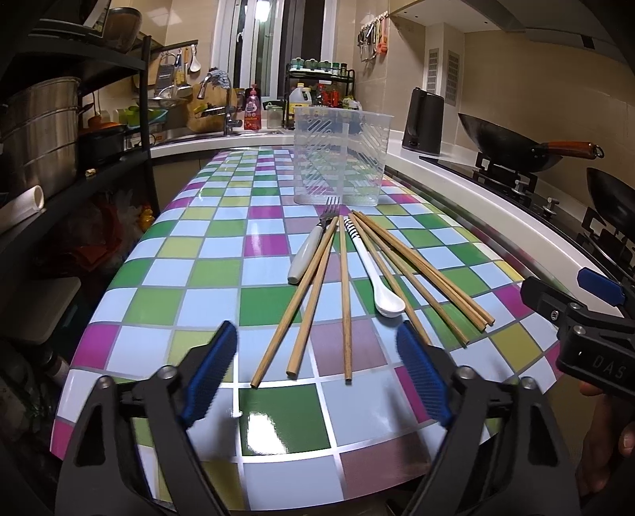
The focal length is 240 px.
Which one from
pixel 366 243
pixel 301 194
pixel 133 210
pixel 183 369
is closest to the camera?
pixel 183 369

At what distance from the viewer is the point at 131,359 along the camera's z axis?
12.5cm

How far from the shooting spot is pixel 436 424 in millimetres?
110

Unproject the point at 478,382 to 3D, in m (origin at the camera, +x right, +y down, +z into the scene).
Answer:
(0.055, 0.042, 0.062)

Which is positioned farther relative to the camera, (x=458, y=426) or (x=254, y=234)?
(x=254, y=234)

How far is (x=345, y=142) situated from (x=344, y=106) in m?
1.194

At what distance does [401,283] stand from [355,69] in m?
1.510

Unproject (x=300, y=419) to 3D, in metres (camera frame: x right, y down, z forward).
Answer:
(-0.010, 0.091, 0.116)

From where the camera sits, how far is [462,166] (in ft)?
2.031

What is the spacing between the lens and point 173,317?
0.546ft

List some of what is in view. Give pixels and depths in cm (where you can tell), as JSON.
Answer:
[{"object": "white-handled metal fork", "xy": [314, 246], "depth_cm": 25.5}, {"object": "white ceramic spoon", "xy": [389, 301], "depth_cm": 18.6}, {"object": "clear plastic divided utensil holder", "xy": [341, 159]}]

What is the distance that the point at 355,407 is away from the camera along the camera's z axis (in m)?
0.124

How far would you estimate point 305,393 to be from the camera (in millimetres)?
131

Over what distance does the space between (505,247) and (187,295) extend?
1.441ft

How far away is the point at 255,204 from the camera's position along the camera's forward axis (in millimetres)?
370

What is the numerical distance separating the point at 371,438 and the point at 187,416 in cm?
10.1

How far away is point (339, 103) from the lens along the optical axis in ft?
4.047

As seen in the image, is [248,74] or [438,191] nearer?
[438,191]
